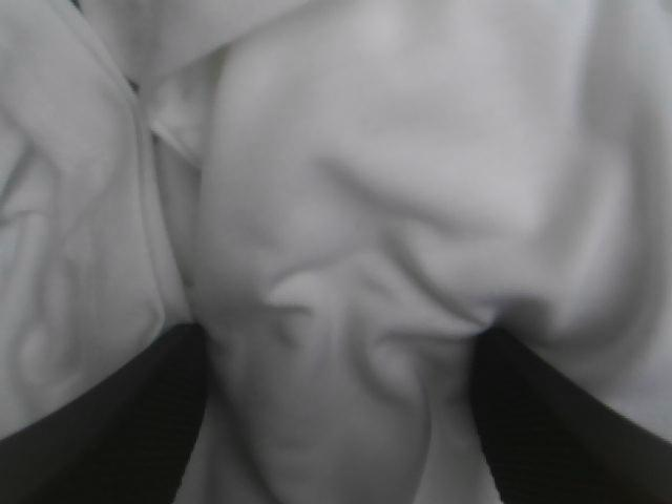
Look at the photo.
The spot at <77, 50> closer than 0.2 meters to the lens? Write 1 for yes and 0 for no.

1

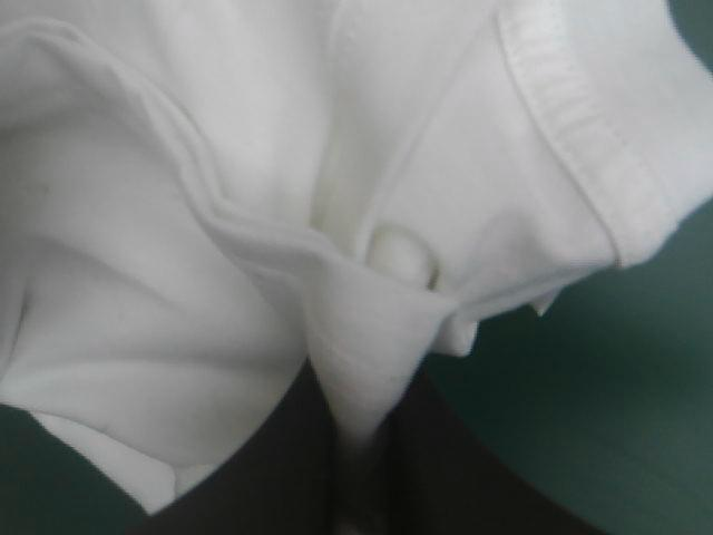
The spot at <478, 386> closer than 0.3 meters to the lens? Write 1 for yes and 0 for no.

1

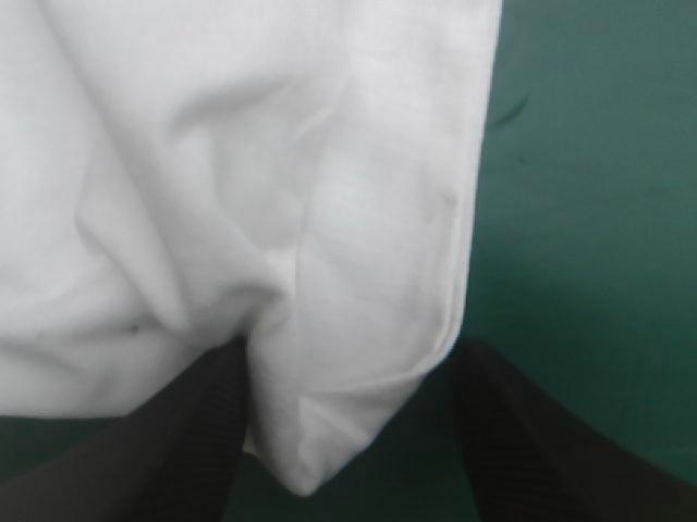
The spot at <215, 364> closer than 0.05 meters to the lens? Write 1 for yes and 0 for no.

0

